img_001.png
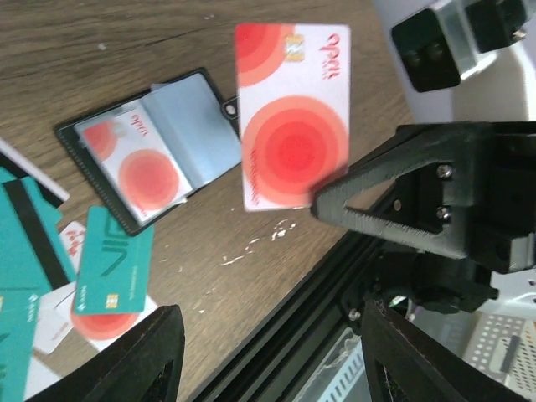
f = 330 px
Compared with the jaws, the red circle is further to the left in the image.
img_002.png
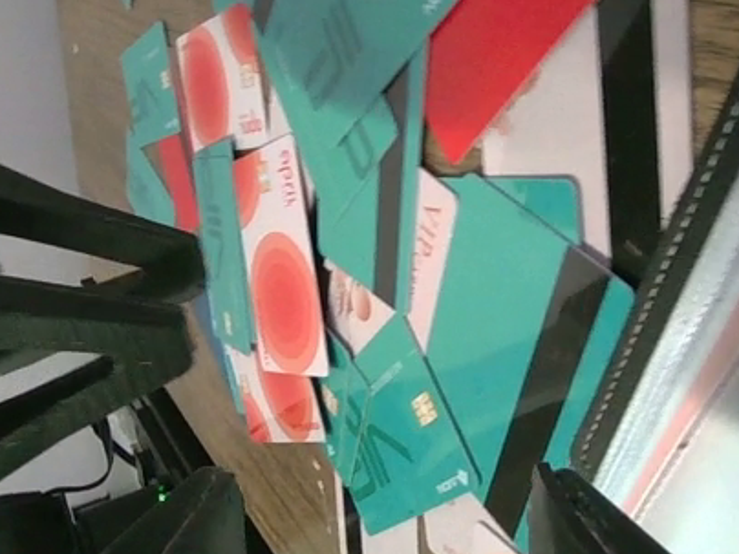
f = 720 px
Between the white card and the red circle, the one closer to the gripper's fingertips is the white card.
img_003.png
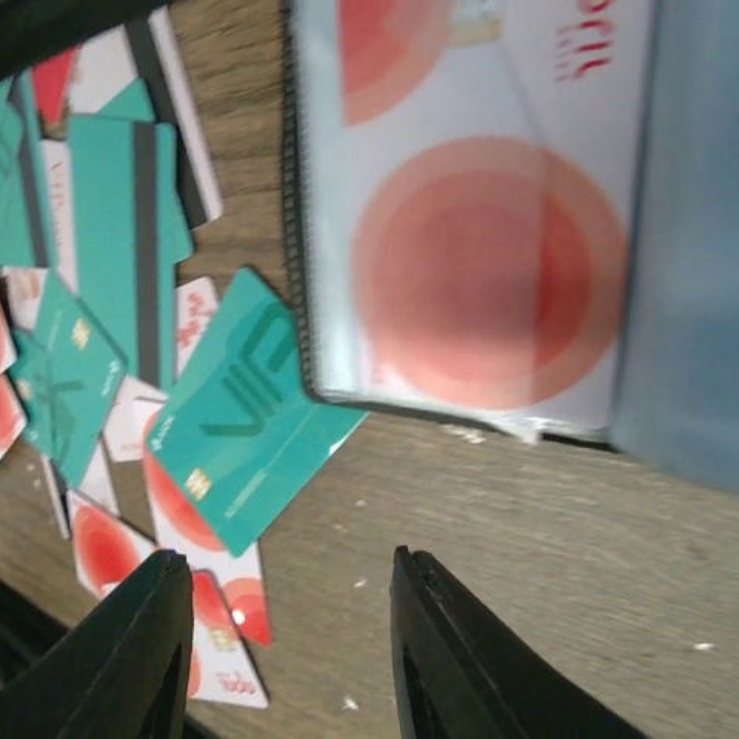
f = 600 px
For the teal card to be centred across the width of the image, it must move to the right.
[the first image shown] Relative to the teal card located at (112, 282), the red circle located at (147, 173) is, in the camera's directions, 2.3 centimetres to the right, 9.1 centimetres up and 1.8 centimetres forward.
